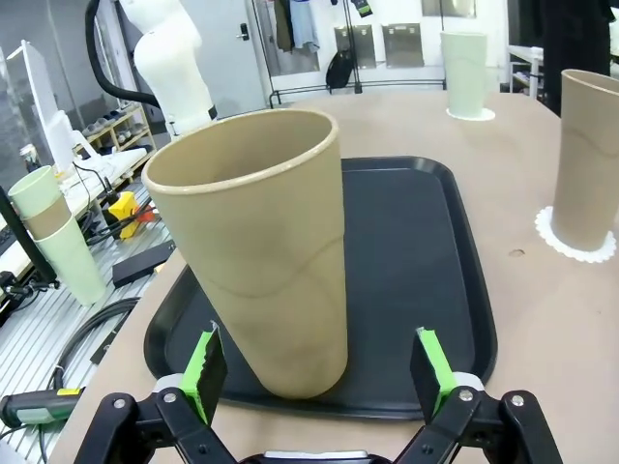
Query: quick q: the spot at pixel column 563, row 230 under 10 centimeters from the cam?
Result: No
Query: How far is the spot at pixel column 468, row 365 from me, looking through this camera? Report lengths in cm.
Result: Approximately 20.6 centimeters
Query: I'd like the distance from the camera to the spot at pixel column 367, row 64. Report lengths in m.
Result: Approximately 3.412 meters
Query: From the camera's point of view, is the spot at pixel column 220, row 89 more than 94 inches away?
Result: Yes
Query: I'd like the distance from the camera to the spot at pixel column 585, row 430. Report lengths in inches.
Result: Approximately 5.8 inches
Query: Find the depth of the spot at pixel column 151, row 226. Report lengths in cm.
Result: Approximately 71.7 centimeters
